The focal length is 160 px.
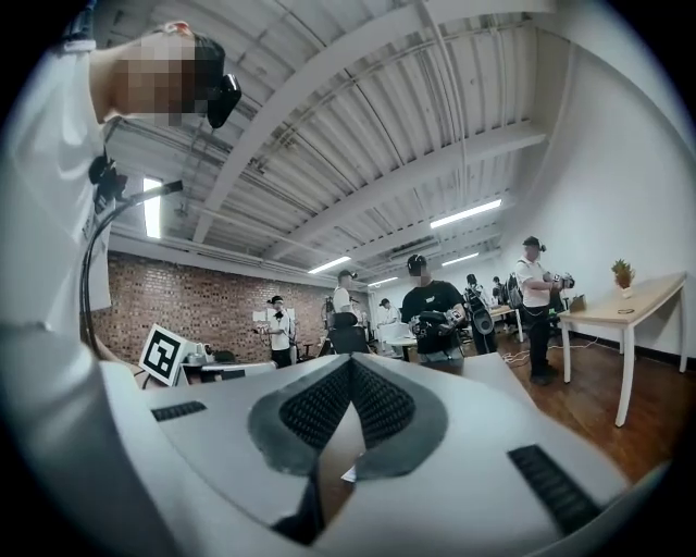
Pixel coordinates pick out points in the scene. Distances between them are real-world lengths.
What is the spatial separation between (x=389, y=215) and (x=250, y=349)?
13.230 ft

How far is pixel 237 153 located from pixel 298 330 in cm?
406.8

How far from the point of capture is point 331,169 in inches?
75.46

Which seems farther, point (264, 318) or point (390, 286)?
point (390, 286)

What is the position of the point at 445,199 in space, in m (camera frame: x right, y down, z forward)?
(1.830, -1.423, 2.681)

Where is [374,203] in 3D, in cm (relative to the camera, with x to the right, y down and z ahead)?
(37.8, -102.0, 223.3)

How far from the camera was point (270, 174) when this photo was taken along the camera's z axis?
183.0 cm

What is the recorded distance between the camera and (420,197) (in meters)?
2.61

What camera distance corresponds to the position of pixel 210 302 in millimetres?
2668

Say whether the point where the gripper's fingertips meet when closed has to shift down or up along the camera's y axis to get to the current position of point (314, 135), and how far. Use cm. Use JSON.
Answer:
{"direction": "up", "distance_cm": 156.0}

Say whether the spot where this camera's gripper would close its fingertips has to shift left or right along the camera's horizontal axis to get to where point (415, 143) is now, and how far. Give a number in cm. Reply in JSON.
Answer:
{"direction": "right", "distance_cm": 83.2}

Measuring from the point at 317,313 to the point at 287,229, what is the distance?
284.3 cm

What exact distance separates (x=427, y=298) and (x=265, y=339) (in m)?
3.59

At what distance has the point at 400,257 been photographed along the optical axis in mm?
4416

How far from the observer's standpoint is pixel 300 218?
284.0 cm

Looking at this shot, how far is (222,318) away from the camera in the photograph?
2787mm

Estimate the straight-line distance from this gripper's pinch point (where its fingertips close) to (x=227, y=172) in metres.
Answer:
2.01

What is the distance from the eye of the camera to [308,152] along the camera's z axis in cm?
163.7

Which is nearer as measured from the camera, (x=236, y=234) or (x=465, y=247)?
(x=236, y=234)

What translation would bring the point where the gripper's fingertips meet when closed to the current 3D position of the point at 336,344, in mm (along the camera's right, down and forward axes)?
(-107, 622, 1420)

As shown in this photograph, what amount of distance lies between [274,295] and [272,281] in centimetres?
37.3

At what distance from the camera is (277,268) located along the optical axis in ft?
12.78

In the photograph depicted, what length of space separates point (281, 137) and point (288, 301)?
3.73 meters

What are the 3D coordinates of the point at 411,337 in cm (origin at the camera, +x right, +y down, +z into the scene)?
(92.7, 91.9, 223.3)

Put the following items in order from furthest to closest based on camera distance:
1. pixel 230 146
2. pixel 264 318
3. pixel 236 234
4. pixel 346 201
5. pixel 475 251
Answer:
pixel 475 251 > pixel 264 318 > pixel 236 234 > pixel 346 201 > pixel 230 146

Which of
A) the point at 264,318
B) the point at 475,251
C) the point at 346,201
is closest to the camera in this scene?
the point at 346,201

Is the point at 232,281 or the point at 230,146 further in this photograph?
the point at 232,281
